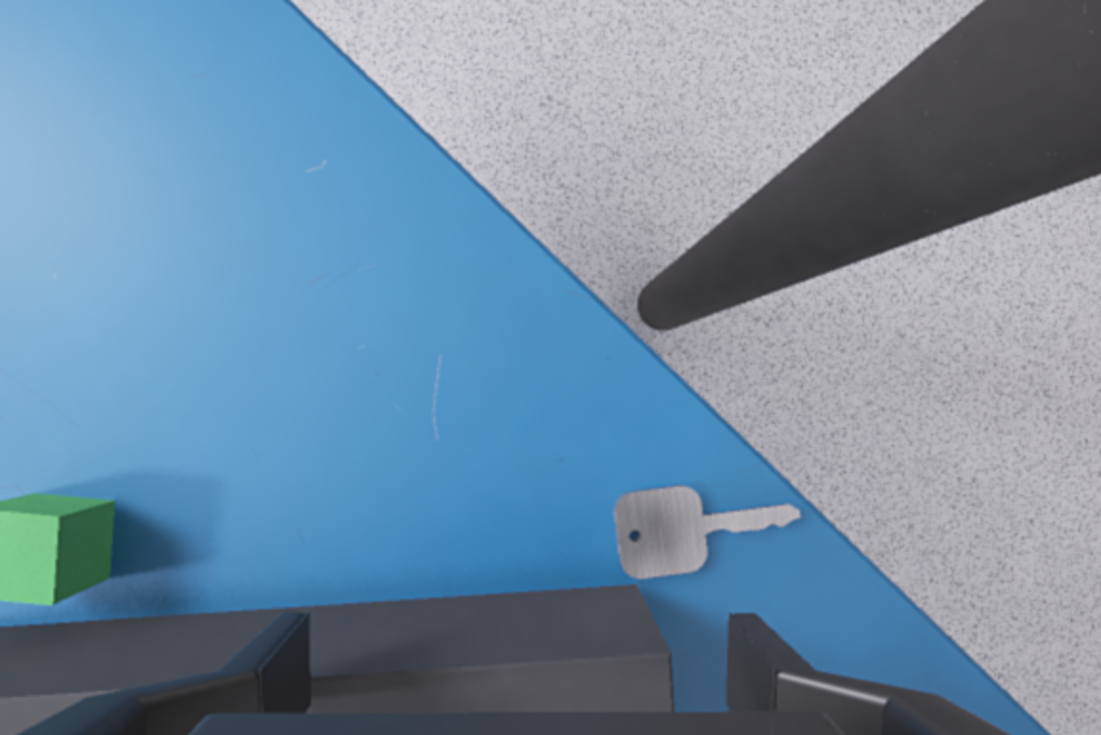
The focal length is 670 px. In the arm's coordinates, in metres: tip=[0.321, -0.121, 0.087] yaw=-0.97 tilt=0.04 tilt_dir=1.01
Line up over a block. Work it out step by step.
Block: at (37, 548)
Where the gripper would land: (523, 583)
Gap right in the picture ≈ -0.136 m
Gap up in the picture ≈ 0.018 m
Picture right, in the arm's axes = (cos(yaw), sin(yaw)) = (cos(-0.97), sin(-0.97)) = (0.565, -0.825)
Picture up, in the arm's axes = (-sin(yaw), cos(yaw)) = (0.825, 0.565)
Move = gap right × picture right + gap up × picture up = -0.136 × (0.565, -0.825) + 0.018 × (0.825, 0.565) = (-0.062, 0.122) m
New position = tip + move = (0.321, -0.121) + (-0.062, 0.122) = (0.259, 0.001) m
Distance to move = √((-0.062)² + 0.122²) = 0.137 m
Lined up before the move (within 0.02 m)? 0.137 ≥ 0.02, so no
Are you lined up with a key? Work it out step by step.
Key: at (678, 529)
Where the gripper would land: (523, 583)
Gap right in the picture ≈ 0.049 m
Gap up in the picture ≈ 0.019 m
Picture right, in the arm's axes = (cos(yaw), sin(yaw)) = (cos(-0.97), sin(-0.97)) = (0.565, -0.825)
Picture up, in the arm's axes = (-sin(yaw), cos(yaw)) = (0.825, 0.565)
Move = gap right × picture right + gap up × picture up = 0.049 × (0.565, -0.825) + 0.019 × (0.825, 0.565) = (0.043, -0.030) m
New position = tip + move = (0.321, -0.121) + (0.043, -0.030) = (0.364, -0.151) m
Distance to move = √(0.043² + (-0.030)²) = 0.052 m
Lined up (within 0.02 m)? 0.052 ≥ 0.02, so no
